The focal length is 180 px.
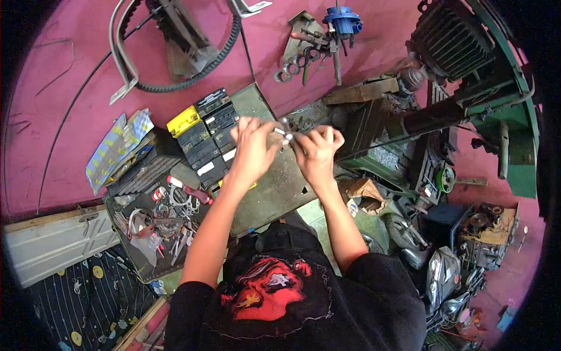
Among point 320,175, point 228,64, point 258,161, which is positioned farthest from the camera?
point 228,64

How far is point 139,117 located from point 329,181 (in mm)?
507

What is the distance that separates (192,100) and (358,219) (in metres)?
1.499

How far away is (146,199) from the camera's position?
656 mm

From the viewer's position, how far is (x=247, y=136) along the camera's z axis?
1.075ft

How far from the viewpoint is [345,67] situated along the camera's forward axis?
33.89 inches

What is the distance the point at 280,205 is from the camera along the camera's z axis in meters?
0.644

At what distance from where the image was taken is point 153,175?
1.873ft

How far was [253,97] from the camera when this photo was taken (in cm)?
63.4

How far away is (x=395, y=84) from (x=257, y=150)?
1217 millimetres

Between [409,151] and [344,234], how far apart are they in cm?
72.3

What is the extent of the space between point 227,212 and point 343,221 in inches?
9.76

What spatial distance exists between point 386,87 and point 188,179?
126.7cm

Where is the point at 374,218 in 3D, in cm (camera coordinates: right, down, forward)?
(86.5, 36.8, 138.2)

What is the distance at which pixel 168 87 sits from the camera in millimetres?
304

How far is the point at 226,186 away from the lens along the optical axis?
32.3cm

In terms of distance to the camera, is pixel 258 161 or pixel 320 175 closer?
pixel 258 161

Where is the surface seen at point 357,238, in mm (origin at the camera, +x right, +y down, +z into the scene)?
(194, 148, 378)

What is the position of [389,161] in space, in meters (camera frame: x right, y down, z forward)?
(0.621, -0.083, 0.845)

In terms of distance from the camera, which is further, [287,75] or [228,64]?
[228,64]

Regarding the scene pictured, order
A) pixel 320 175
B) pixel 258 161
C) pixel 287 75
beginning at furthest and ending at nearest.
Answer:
pixel 287 75 → pixel 320 175 → pixel 258 161

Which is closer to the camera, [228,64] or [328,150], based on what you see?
[328,150]

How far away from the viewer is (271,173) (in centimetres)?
65.5
